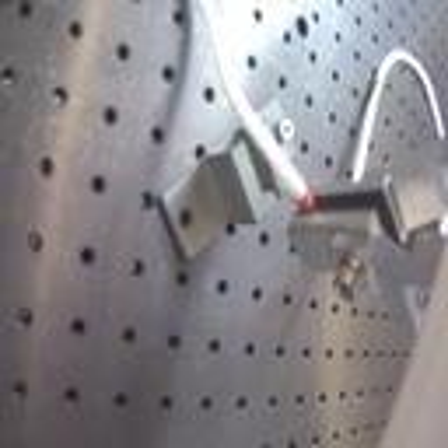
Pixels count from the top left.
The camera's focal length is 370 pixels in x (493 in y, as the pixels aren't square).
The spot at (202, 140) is 0.00 m above the table.
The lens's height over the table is 0.16 m.
